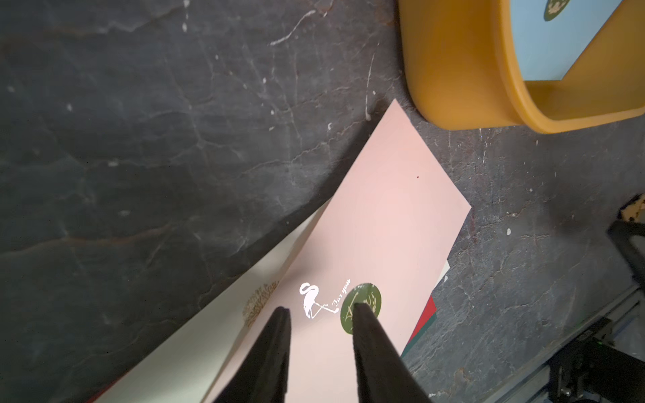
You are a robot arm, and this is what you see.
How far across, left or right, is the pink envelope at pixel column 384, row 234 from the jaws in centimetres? Right 4.0 centimetres
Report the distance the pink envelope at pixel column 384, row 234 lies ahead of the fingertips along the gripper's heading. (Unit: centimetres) 5.6 centimetres
